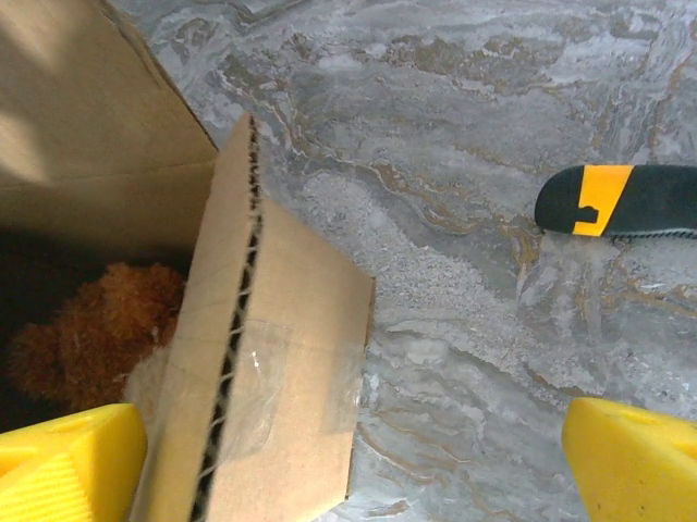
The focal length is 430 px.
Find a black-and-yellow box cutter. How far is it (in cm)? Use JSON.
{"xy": [586, 200], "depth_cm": 22.4}
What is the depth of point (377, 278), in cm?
27.8
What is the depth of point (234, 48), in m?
0.38
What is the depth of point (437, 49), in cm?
30.2
